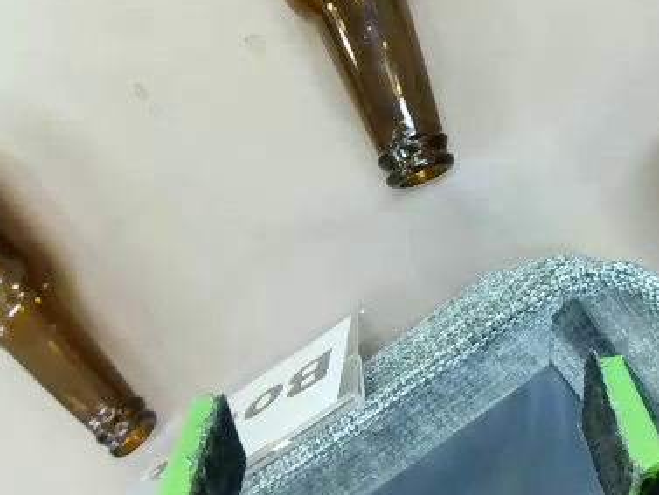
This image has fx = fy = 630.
**Of the point at (546, 310) and the point at (179, 336), is the latter farther from the camera? Reply YES or NO.**
YES.

**What's the spatial distance between the point at (161, 264) and the point at (614, 284)?**
7.6 inches.

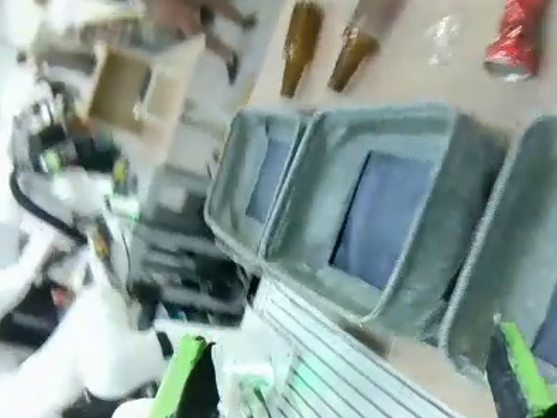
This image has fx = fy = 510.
**Of the point at (377, 150) and the point at (480, 139), is the latter farther from the camera? Reply YES or NO.**
NO.

**What's the spatial distance between the point at (550, 185) and the point at (356, 209)?**
12.0 inches.

